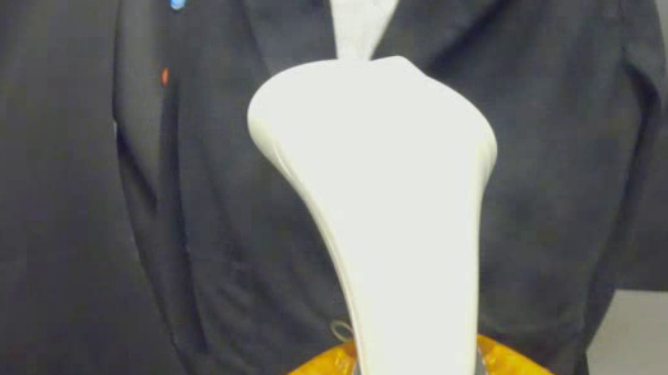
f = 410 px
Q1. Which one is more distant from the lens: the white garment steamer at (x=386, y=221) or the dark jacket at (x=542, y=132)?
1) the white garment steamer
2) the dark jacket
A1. 2)

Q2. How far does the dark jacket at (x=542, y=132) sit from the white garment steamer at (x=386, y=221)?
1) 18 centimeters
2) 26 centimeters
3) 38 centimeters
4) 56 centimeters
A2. 1)

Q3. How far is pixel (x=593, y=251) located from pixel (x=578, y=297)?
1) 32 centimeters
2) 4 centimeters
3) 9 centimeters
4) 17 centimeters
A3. 2)

